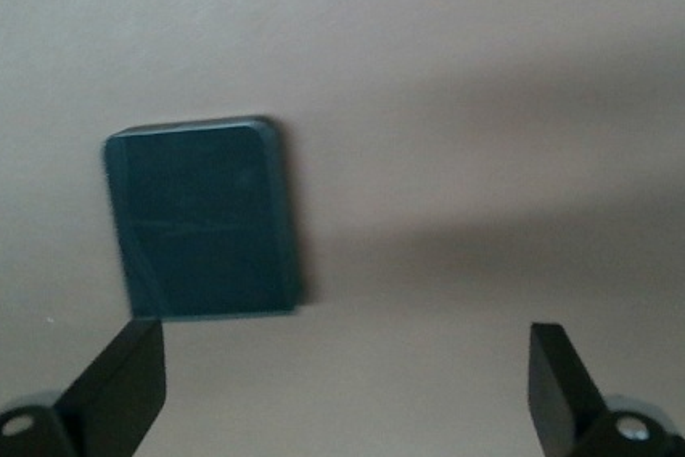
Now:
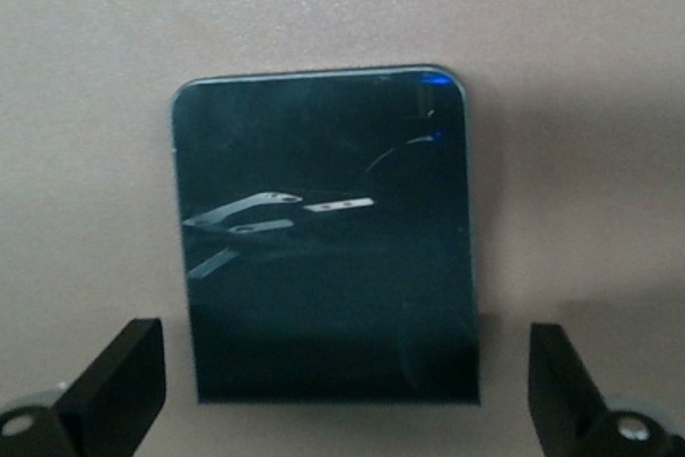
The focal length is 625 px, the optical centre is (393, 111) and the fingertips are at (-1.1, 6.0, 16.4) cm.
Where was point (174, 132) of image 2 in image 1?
[105, 169]
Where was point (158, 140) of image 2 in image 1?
[94, 172]
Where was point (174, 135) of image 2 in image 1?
[105, 171]
